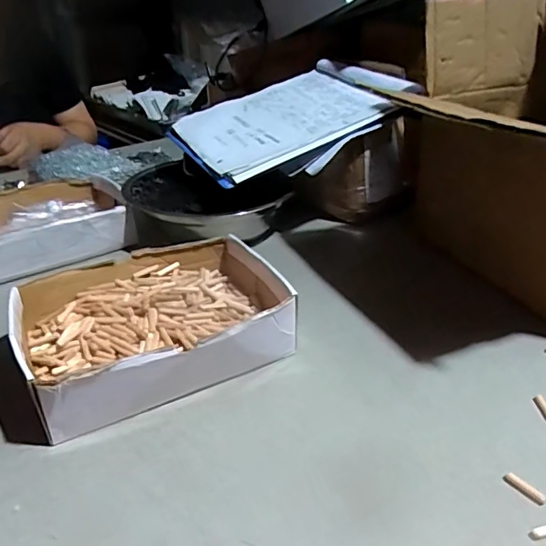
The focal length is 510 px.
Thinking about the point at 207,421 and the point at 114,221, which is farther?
the point at 114,221

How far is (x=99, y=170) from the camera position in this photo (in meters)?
0.883

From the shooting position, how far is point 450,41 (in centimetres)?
64.1

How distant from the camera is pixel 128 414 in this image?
0.439 metres

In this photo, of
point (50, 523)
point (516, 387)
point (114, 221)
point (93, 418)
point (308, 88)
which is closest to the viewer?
point (50, 523)

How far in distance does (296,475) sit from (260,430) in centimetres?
5.4

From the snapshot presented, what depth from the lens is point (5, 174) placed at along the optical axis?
1.030m

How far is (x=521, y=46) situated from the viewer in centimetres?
66.9

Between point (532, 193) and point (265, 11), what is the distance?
0.612 meters

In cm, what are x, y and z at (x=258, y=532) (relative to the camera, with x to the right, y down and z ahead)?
(-1.0, 17.6, 34.8)

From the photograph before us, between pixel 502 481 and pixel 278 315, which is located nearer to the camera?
pixel 502 481

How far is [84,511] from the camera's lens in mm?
364

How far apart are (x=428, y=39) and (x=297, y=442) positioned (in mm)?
501

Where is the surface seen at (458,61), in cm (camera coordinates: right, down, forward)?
(23.5, -26.9, 64.2)

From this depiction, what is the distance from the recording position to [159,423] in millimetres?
445

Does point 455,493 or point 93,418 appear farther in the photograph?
point 93,418

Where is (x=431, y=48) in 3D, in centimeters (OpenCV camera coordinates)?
(19.6, -27.7, 62.7)

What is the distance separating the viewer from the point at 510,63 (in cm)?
67.5

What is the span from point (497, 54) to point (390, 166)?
0.205 m

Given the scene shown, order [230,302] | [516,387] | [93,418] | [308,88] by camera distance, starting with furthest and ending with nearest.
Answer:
[308,88]
[230,302]
[516,387]
[93,418]

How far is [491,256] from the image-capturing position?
2.088 ft

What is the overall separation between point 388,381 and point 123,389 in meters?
0.237

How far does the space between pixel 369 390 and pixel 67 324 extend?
1.012 ft
